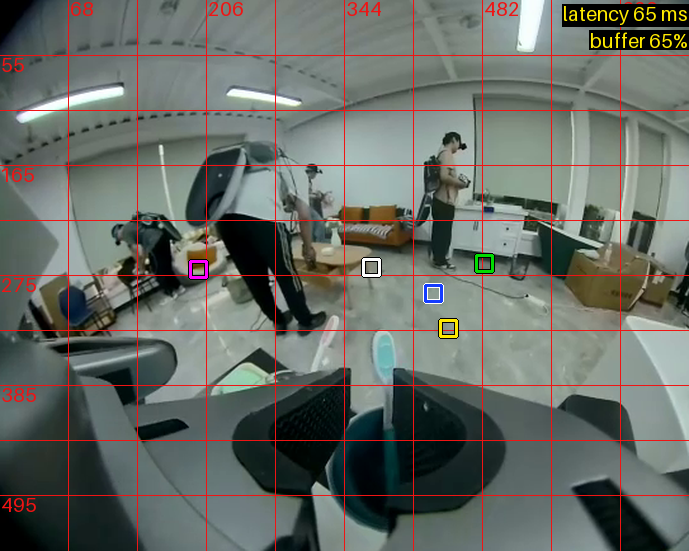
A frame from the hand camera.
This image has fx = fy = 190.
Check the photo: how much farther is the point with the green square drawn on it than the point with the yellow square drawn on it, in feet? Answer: 3.0 feet
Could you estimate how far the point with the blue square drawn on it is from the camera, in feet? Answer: 5.7 feet
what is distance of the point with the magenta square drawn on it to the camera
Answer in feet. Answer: 9.4 feet
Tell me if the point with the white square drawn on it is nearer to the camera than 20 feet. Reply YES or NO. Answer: YES
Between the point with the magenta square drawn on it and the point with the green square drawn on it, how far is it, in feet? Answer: 14.4 feet
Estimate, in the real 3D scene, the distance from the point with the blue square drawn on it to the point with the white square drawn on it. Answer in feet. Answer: 3.2 feet
